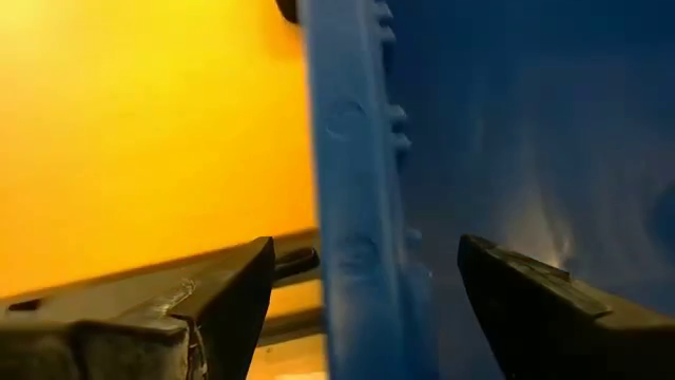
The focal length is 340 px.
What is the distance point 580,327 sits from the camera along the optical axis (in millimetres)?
60

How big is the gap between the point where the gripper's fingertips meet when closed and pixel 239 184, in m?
0.212

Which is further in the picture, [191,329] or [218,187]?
[218,187]

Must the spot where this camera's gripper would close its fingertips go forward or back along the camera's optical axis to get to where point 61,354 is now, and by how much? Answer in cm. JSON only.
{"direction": "back", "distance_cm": 7.4}

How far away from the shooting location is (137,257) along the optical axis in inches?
11.29

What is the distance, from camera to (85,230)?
29.8 centimetres

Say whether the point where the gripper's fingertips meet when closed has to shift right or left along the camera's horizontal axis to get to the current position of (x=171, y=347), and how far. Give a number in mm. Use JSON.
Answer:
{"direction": "left", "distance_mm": 36}

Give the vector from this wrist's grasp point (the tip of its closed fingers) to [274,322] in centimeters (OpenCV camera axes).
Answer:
(-6.5, 8.9, 17.5)

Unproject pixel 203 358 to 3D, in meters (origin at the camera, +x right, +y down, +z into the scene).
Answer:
(-0.025, 0.030, 0.062)

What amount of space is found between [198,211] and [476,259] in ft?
0.831

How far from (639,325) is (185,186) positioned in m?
0.308

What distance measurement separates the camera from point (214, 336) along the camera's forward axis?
0.066m

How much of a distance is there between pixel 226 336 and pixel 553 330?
6.6 cm

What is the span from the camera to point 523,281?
0.076 meters

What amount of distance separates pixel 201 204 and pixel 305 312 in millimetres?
128

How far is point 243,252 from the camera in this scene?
0.296ft

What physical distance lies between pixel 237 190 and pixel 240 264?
8.76 inches

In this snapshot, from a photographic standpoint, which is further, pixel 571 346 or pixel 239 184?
pixel 239 184

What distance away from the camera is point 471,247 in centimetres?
9.9

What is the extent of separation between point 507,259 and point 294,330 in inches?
9.17

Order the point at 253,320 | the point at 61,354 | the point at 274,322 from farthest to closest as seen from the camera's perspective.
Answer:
the point at 274,322 → the point at 253,320 → the point at 61,354

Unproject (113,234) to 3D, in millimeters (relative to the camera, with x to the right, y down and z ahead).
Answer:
(-197, 36, 295)

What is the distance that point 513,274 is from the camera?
8.0 cm

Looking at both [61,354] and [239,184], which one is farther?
[239,184]

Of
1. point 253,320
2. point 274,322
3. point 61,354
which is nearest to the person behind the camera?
point 61,354

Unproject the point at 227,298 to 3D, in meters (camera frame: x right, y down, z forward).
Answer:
(-0.023, 0.022, 0.071)

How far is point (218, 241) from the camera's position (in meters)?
0.283
